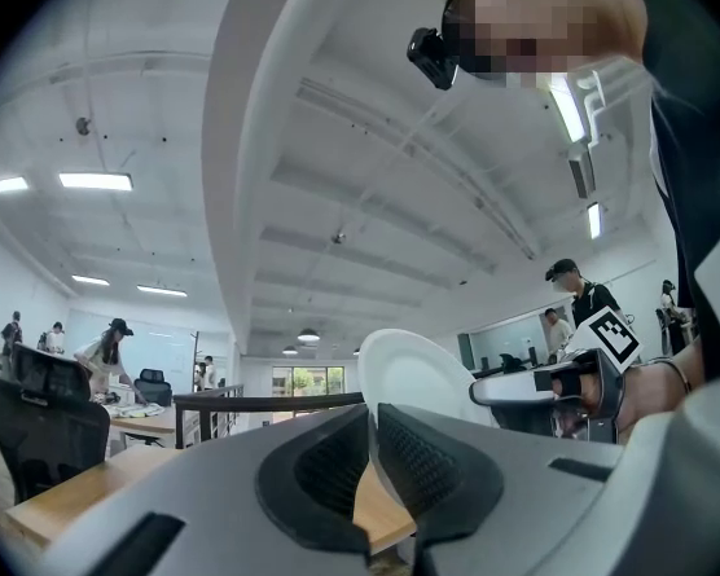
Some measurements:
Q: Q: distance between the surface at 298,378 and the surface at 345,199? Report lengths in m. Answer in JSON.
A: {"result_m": 6.99}
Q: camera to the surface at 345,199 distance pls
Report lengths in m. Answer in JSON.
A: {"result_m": 3.08}
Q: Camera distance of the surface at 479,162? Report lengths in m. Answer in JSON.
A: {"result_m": 2.33}
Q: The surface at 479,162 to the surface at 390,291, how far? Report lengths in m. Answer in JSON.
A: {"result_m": 4.93}
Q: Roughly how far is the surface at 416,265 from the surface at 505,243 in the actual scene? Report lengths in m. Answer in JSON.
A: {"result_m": 2.50}
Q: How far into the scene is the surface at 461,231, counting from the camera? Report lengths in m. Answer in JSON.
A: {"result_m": 4.02}
